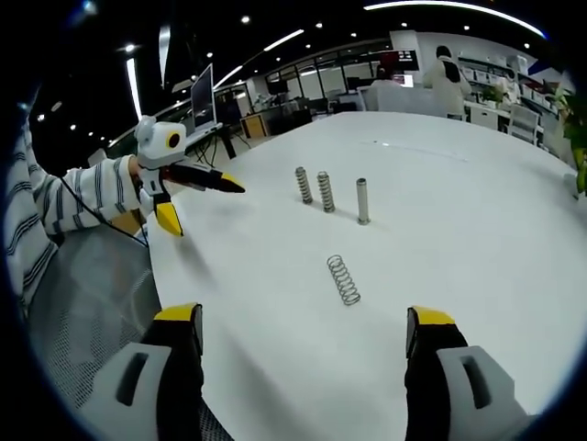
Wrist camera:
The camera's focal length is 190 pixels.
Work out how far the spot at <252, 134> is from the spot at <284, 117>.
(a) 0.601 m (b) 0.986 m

b

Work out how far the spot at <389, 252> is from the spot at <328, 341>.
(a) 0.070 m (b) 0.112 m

b

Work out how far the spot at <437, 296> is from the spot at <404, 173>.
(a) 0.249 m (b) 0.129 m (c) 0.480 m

a

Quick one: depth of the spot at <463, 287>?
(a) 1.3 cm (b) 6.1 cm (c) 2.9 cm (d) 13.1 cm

d

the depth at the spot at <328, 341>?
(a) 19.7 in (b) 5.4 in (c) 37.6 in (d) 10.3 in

b

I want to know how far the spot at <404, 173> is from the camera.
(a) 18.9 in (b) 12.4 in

b

